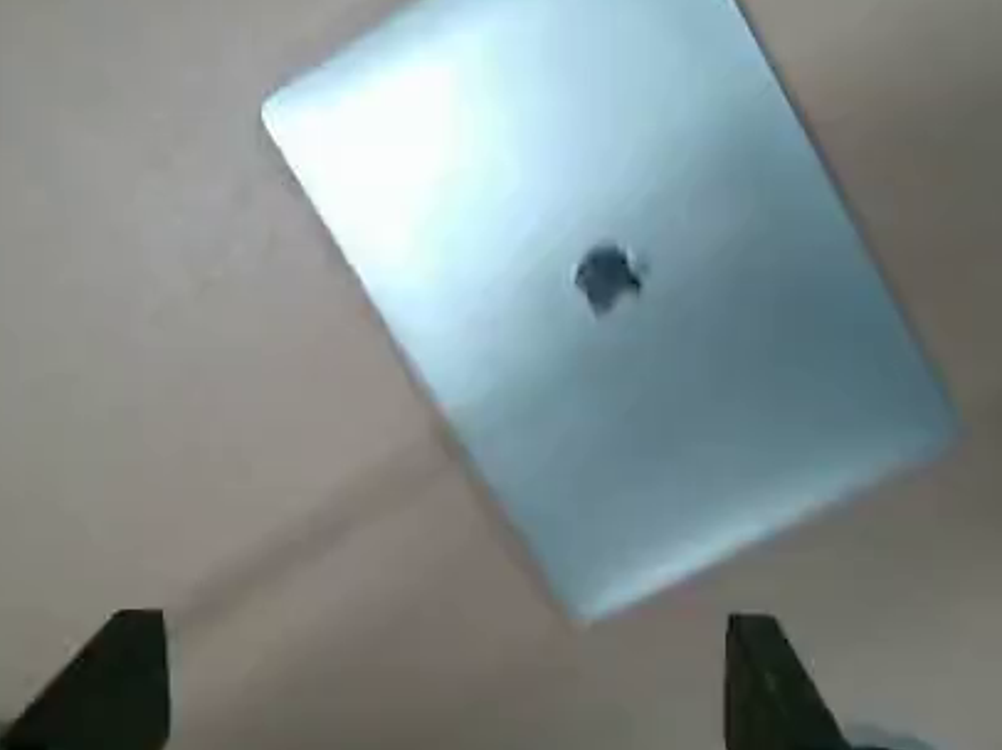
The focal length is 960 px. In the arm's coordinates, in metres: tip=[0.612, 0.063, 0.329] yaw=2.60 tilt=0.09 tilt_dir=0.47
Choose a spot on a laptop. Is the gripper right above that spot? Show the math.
Laptop: at (613, 245)
Going straight down, the gripper lands at: (529, 286)
Error right in the image ≈ 0.040 m
Error up in the image ≈ 0.021 m
Image right, in the arm's axes = (cos(yaw), sin(yaw)) = (cos(2.60), sin(2.60)) = (-0.857, 0.516)
Image up, in the arm's axes = (-sin(yaw), cos(yaw)) = (-0.516, -0.857)
Move = error right · image right + error up · image up = 0.040 · (-0.857, 0.516) + 0.021 · (-0.516, -0.857) = (-0.045, 0.003) m
Target = tip + move = (0.612, 0.063) + (-0.045, 0.003) = (0.567, 0.066) m
Length of the move = √((-0.045)² + 0.003²) = 0.045 m
Lined up (within 0.02 m)? 0.045 ≥ 0.02, so no
